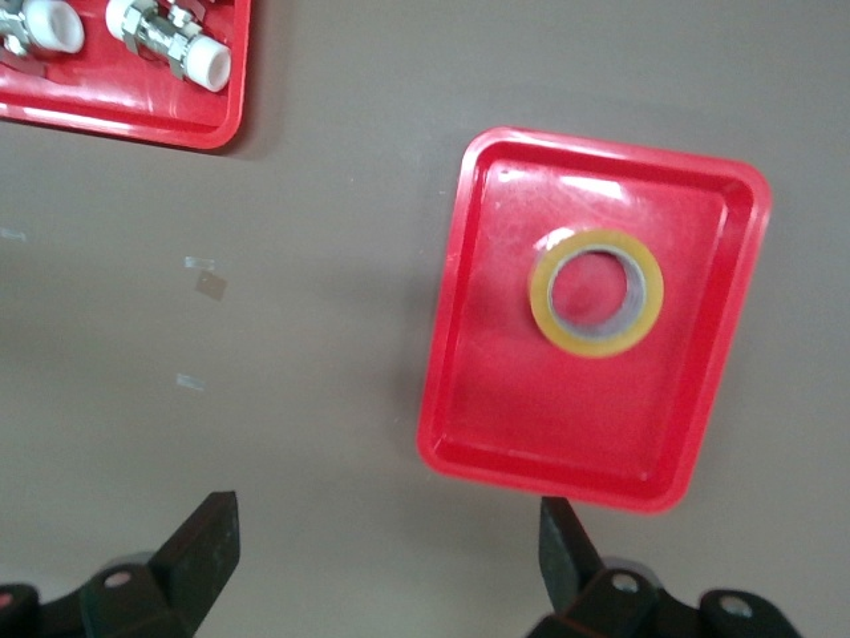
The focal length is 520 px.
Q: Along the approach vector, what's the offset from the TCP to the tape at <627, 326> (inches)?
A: 11.9 inches forward.
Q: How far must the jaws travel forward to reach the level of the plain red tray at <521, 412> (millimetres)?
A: I'd say 350 millimetres.
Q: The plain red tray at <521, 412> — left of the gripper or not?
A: No.
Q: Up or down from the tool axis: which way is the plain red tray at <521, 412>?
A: It's down.
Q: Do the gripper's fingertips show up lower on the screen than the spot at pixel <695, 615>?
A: No.
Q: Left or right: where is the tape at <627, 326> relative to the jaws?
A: I'd say right.
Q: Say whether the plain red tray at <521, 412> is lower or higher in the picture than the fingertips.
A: The plain red tray at <521, 412> is higher in the picture.
